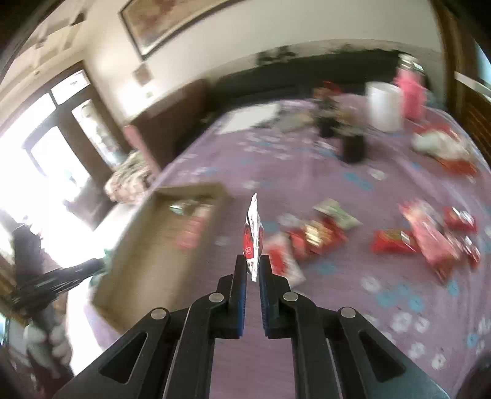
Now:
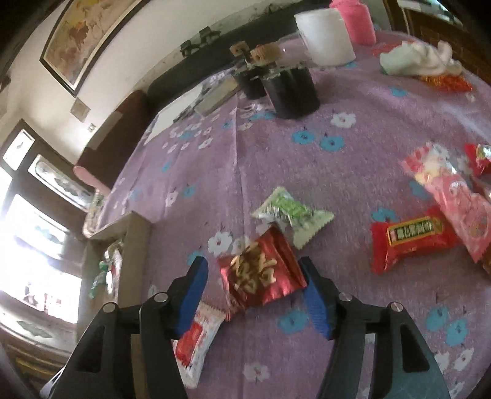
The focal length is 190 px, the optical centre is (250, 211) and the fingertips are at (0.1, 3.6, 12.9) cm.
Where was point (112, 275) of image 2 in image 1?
[192, 222]
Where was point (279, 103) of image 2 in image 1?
[343, 151]
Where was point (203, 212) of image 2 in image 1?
[276, 200]
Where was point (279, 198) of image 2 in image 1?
[332, 204]
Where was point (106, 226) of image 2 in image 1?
[178, 186]
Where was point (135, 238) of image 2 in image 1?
[221, 202]
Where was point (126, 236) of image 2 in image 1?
[213, 199]
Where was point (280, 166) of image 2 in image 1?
[333, 189]
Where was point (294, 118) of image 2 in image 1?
[348, 162]
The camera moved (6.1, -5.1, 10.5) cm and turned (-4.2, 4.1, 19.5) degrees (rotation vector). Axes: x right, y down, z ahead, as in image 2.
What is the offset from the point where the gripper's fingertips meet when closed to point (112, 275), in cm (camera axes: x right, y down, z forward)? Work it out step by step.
Same point in image 1: (192, 222)
Lens distortion: too large to triangulate
Depth by eye ~ 20.7 cm
Right of the camera ~ -19.9 cm
Down from the camera ~ 9.2 cm
Offset = (right, down, depth) - fingertips = (-19.9, 9.2, 20.7) - (0.1, 3.6, 12.9) = (-20.0, 5.6, 7.8) cm
Would closing now pinch that exact spot? no
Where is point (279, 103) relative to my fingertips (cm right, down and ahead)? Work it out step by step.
Same point in image 1: (343, 151)
Lens distortion: too large to triangulate
Depth by eye ~ 18.4 cm
Right of the camera ~ 3.2 cm
Down from the camera ~ -11.9 cm
Offset = (right, down, depth) - fingertips = (3.2, -11.9, 18.4) - (0.1, 3.6, 12.9) = (3.1, -15.5, 5.5) cm
Would closing now pinch that exact spot? no
